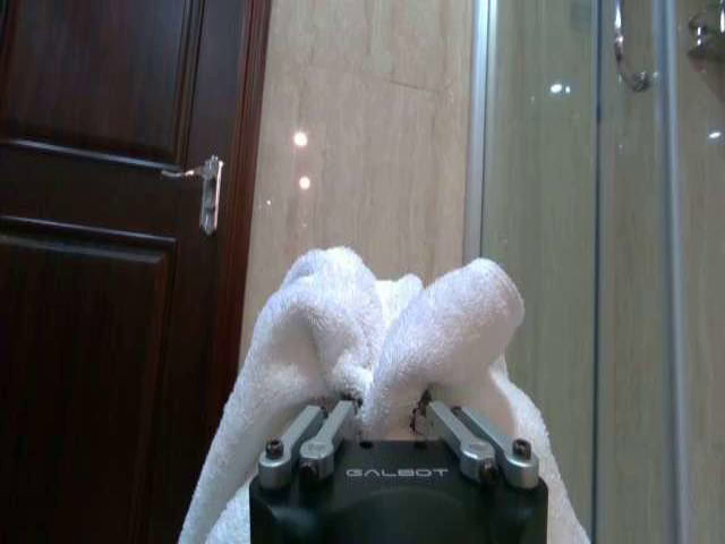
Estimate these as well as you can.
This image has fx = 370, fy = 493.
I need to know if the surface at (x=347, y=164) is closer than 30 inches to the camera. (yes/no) no
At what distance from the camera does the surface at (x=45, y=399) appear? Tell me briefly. Around 33 inches.
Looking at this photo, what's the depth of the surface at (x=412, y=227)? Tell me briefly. About 36 inches.
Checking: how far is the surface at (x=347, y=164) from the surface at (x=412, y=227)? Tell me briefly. ~8 inches
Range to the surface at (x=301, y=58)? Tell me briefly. I'd estimate 36 inches.
